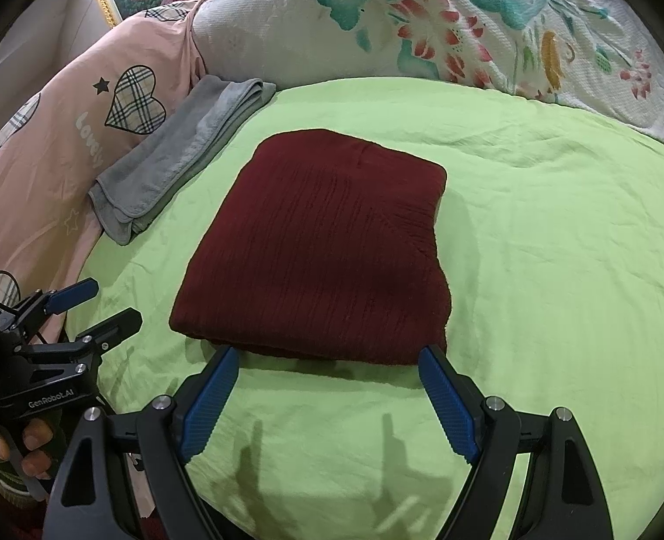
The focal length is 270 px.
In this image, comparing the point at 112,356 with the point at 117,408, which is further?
the point at 112,356

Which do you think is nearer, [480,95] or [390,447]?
[390,447]

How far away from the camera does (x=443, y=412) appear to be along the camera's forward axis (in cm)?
8.6

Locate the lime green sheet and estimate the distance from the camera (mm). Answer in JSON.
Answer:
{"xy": [549, 250], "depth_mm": 200}

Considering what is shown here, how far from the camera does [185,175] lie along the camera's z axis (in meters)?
0.46

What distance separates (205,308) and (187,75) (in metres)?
0.74

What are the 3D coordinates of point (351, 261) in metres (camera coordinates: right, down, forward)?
(0.014, -0.006, 0.191)

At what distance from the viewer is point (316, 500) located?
0.14m

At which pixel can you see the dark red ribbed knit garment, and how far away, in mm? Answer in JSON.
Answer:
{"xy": [318, 259], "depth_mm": 194}

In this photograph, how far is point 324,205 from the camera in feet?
0.71

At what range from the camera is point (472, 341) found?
0.18 metres

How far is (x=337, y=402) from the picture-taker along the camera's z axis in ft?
0.60

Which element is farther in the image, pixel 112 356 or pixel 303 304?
pixel 112 356

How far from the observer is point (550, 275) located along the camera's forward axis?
186mm

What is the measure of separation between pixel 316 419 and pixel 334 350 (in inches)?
2.28

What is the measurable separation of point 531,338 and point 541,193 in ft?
0.63

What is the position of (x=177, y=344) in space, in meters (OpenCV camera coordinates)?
(-0.164, 0.078, 0.245)

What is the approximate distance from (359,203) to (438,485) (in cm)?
22.2

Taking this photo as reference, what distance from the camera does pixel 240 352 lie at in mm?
223
